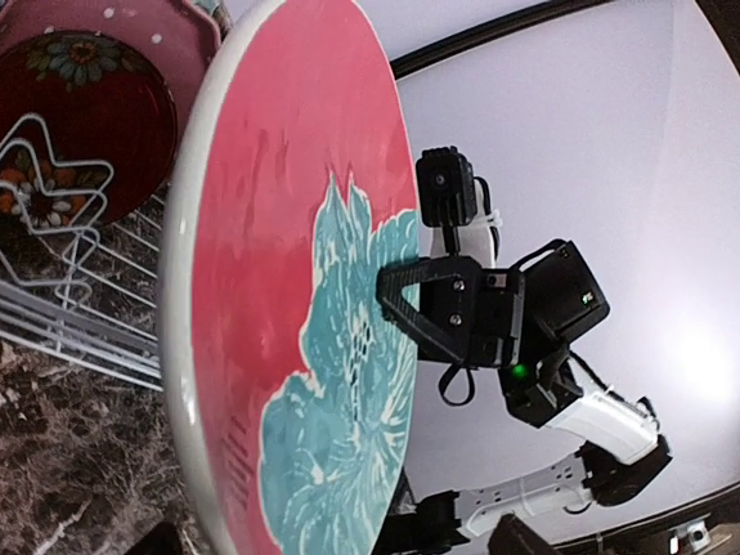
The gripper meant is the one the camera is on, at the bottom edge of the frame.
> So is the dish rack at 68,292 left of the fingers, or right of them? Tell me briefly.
Confirmed: left.
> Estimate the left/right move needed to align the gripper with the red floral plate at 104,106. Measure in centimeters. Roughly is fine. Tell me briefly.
Probably 15 cm to the left.
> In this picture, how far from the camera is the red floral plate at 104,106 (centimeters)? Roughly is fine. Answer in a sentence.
I'd estimate 25 cm.
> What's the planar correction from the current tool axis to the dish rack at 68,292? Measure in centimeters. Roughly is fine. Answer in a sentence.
It's 21 cm to the left and 3 cm down in the gripper's frame.
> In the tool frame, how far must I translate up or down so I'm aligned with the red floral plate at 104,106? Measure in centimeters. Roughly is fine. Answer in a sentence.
Move the gripper 11 cm up.
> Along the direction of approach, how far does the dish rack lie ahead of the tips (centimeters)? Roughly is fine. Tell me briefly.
Looks like 23 cm.
